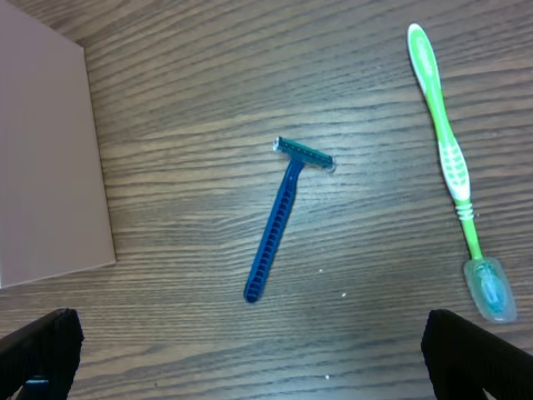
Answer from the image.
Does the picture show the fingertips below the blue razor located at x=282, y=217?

yes

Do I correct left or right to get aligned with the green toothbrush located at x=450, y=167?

right

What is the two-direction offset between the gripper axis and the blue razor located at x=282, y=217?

right by 24 mm; down by 45 mm

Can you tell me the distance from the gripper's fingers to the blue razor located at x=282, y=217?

around 161 mm

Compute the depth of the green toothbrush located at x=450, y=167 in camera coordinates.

around 218 mm

